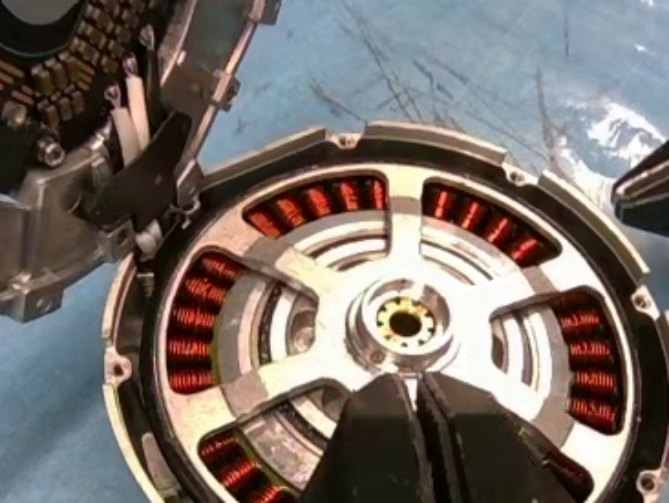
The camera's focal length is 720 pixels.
For the surface at x=295, y=127 and the spoked rotor at x=399, y=326, which is farther from the camera? Answer in a sentence. Checking the surface at x=295, y=127 against the spoked rotor at x=399, y=326, the farther from the camera turns out to be the surface at x=295, y=127.
For the surface at x=373, y=107 and the surface at x=165, y=125, which is farther from the camera? Answer in a sentence. Checking the surface at x=373, y=107 against the surface at x=165, y=125, the farther from the camera turns out to be the surface at x=373, y=107.
For the surface at x=463, y=37 and the surface at x=57, y=487, which is farther from the camera? Answer in a sentence. Checking the surface at x=463, y=37 against the surface at x=57, y=487, the farther from the camera turns out to be the surface at x=463, y=37.
Let me know whether the surface at x=540, y=361 is farther from the camera than 5.1 centimetres. Yes
Give me the direct distance from the surface at x=463, y=37 to the spoked rotor at x=399, y=326. Use centimetres. Answer in a sentence. The direct distance between the surface at x=463, y=37 and the spoked rotor at x=399, y=326 works out to 13.7 centimetres.
Please report the distance between the lens and the surface at x=357, y=344. Use centimetres. Answer in a sentence. The estimated depth of the surface at x=357, y=344 from the camera is 11.8 centimetres.
